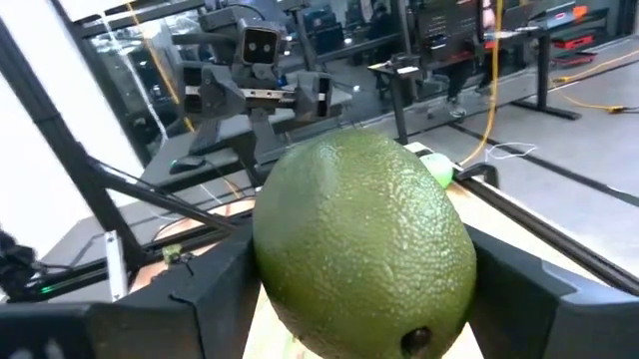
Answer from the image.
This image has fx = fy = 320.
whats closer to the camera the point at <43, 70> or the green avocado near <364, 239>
the green avocado near <364, 239>
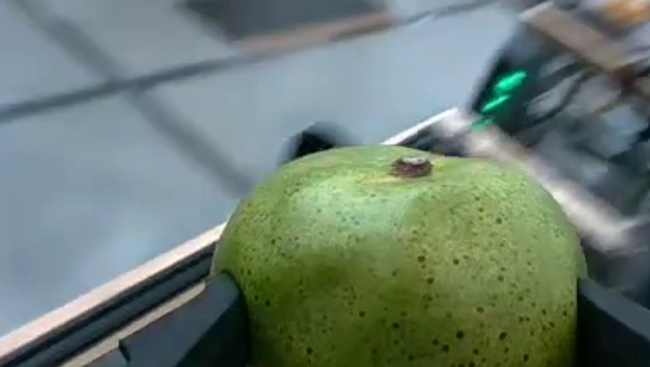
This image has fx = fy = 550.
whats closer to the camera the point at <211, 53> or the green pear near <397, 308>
the green pear near <397, 308>
